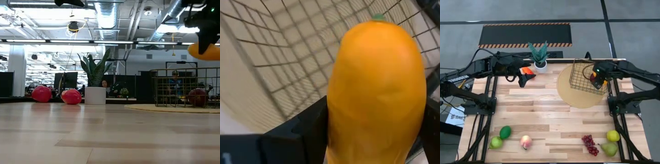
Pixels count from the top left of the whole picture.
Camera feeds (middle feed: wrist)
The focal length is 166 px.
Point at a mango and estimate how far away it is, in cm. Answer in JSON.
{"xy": [377, 91], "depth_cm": 7.5}
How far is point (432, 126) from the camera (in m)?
0.076
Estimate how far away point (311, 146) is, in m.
0.072
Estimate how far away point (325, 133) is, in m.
0.094
